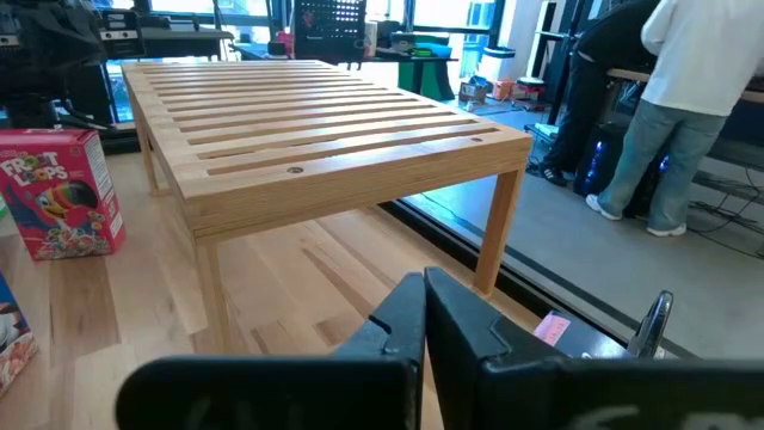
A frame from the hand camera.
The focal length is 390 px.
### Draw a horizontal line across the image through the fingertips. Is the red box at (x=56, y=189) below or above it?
above

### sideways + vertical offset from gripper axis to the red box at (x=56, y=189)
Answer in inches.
left by 12.8 in / down by 1.9 in

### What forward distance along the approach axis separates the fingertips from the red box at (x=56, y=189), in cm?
about 25.0 cm

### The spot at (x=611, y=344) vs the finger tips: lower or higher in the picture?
lower

